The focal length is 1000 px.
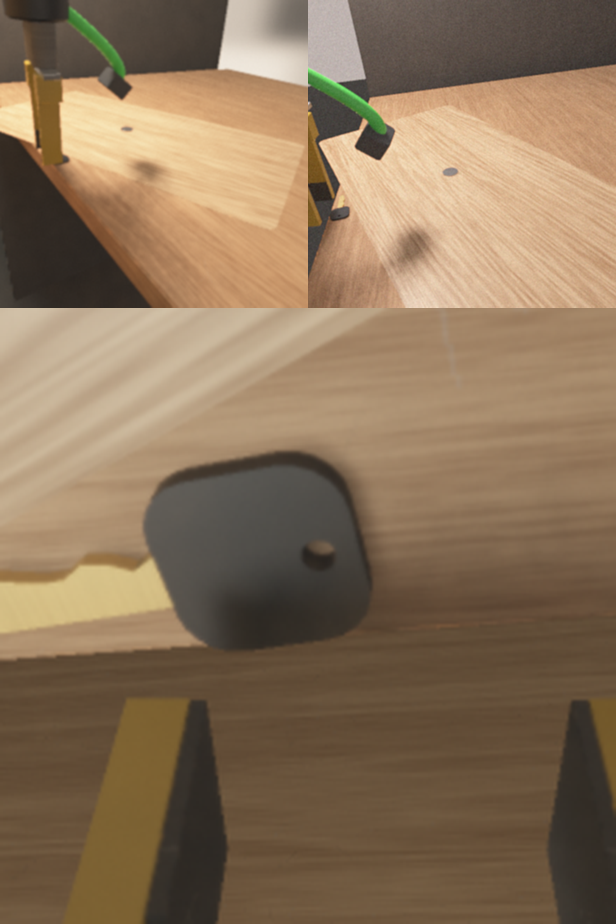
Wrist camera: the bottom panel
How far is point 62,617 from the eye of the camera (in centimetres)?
12.2

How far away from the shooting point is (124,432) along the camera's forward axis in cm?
10.9

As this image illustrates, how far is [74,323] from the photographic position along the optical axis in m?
0.10

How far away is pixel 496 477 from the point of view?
0.354 feet

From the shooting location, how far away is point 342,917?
0.51m

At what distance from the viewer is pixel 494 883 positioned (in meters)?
0.51

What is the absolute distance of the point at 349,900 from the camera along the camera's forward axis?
20.46 inches

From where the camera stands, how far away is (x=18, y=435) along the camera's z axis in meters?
0.11

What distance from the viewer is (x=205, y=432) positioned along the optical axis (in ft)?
0.36
